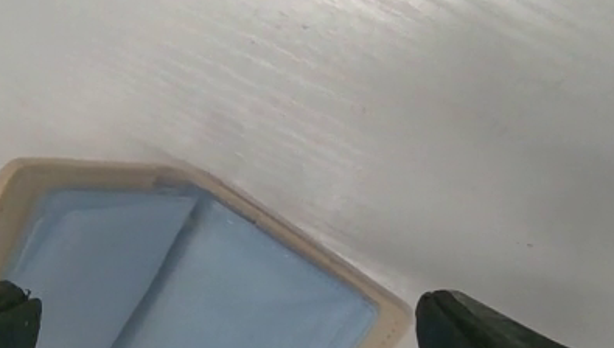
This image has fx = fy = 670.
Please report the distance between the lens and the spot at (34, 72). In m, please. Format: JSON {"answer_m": 0.224}
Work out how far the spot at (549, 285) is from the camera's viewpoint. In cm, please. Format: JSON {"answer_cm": 20.8}
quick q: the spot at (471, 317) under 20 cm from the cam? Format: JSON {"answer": true}
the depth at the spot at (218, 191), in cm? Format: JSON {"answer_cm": 22.1}
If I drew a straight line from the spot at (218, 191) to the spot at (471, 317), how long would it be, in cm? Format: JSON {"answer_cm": 11.6}
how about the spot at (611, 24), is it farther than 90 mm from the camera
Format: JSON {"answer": true}
